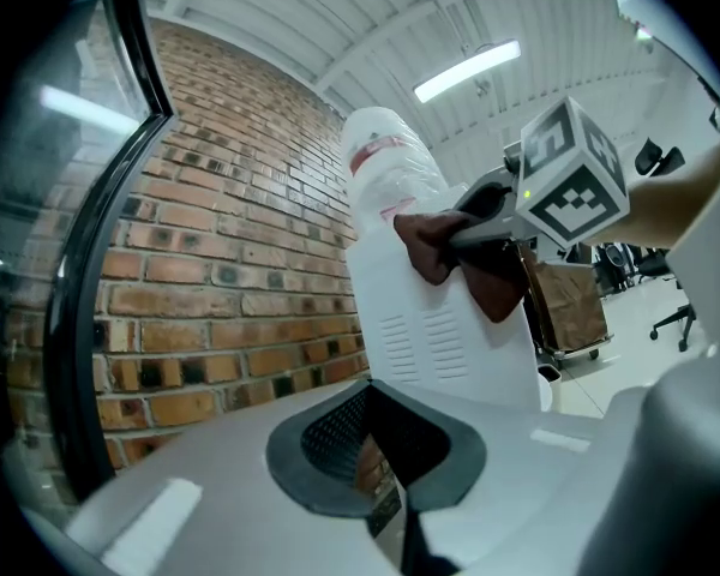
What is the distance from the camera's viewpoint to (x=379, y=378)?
1.034 feet

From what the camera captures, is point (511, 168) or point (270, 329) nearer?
point (511, 168)

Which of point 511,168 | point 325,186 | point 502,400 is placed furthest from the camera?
point 325,186

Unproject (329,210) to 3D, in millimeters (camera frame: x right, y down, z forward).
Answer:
(-117, -295, 658)

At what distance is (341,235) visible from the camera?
0.66 m

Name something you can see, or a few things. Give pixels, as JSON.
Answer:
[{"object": "clear water bottle", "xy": [385, 166]}, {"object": "water dispenser", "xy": [463, 346]}]

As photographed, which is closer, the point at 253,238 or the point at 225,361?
the point at 225,361

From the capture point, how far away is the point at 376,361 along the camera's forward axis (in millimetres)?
323

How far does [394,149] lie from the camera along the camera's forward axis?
37.2 centimetres

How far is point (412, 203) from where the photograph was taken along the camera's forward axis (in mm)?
330

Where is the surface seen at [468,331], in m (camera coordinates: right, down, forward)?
(0.154, 0.062, 0.230)

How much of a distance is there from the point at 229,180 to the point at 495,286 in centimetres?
59.9

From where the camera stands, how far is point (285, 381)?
34.3cm

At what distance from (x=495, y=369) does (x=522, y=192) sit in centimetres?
21.9

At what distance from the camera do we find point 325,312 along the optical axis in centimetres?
49.2

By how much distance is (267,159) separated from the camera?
48.8 centimetres

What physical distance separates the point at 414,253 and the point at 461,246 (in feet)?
0.19

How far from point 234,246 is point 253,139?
0.43m
